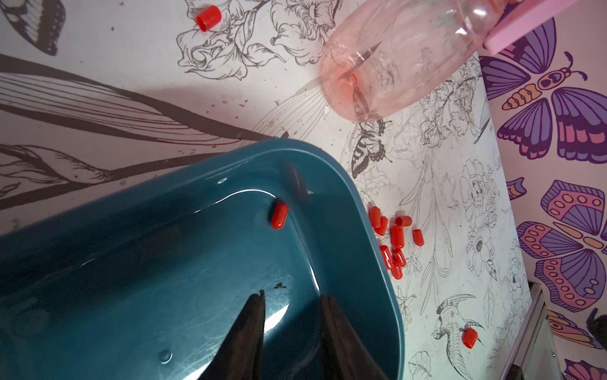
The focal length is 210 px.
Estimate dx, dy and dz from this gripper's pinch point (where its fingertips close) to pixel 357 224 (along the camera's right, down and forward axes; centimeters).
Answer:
(3.8, -2.9, 3.2)

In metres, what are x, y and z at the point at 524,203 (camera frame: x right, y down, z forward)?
(0.484, 0.033, 0.442)

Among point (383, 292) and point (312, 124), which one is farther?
point (312, 124)

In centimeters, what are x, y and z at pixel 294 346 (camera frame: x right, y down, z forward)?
(0.1, 11.5, 16.3)

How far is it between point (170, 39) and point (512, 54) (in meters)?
0.558

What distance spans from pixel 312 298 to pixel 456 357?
26.4cm

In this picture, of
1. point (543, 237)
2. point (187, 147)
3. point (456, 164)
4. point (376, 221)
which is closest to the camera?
point (187, 147)

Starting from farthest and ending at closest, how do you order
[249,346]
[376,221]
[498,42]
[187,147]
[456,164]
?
[456,164] > [376,221] > [187,147] > [498,42] > [249,346]

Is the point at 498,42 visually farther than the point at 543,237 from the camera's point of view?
No

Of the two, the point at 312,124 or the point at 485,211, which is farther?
the point at 485,211

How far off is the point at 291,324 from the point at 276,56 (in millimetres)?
203

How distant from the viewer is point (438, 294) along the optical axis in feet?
0.897

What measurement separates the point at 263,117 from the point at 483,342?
1.452 ft

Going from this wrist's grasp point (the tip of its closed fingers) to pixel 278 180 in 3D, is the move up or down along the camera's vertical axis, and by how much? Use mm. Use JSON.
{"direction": "up", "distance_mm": 55}

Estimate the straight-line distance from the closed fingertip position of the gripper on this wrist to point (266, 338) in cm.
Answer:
8.0

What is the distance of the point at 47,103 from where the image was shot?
11.0 centimetres

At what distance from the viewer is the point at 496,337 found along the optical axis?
0.346m

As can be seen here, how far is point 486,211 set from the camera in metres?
0.360

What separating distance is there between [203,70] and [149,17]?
40 mm

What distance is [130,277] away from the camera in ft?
0.386

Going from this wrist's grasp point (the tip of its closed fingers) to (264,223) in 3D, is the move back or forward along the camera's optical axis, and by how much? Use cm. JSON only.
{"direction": "forward", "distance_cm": 6.4}

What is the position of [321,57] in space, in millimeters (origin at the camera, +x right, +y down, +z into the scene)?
(28, -116, 204)

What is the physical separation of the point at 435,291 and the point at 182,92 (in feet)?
1.107

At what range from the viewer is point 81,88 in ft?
0.382

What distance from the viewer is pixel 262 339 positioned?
0.249ft

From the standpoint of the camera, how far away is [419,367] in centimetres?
24.3

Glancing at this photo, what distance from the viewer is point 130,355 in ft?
0.378
